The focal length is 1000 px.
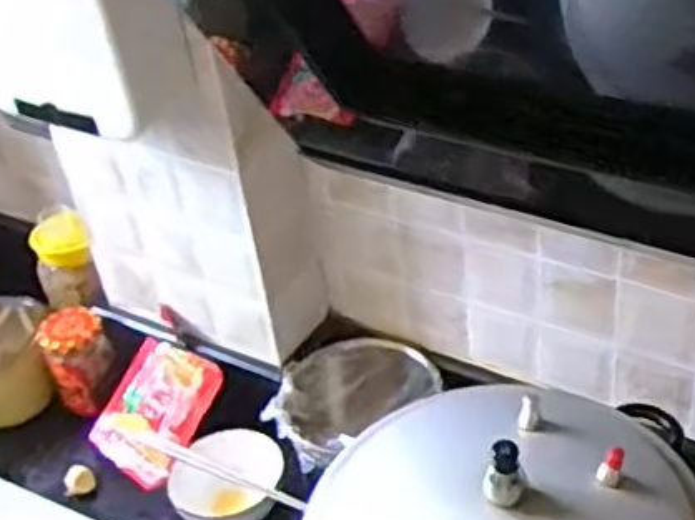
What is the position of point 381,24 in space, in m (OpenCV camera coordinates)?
(0.041, -0.284, 1.211)

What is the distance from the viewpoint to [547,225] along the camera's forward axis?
2.817 ft

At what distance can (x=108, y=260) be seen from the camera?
1067 millimetres

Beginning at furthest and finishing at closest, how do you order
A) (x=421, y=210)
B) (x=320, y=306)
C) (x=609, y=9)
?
(x=320, y=306) > (x=421, y=210) > (x=609, y=9)

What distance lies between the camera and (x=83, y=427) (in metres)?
1.110

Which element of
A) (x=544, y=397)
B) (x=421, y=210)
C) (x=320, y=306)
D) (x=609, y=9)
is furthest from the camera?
(x=320, y=306)

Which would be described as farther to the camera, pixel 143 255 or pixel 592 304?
pixel 143 255

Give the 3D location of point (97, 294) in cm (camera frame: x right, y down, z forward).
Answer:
(-27.3, 3.8, 112.6)

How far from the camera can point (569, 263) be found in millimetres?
856

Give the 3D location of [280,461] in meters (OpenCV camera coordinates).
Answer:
(-0.065, 0.195, 0.981)

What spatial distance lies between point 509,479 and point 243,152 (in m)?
0.395

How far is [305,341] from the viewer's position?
1025 mm

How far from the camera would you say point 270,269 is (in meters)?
0.954

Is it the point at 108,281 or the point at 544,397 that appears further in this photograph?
the point at 108,281

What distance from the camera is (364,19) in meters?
1.197

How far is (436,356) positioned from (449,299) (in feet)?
0.265

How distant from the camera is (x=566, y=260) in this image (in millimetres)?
858

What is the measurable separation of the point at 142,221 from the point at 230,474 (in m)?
0.260

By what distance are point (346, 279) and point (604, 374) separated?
0.975 feet

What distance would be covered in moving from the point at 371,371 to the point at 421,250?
14.2cm

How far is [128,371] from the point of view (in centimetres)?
108.9

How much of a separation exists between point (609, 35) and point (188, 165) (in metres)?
0.386

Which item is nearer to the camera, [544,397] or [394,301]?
[544,397]
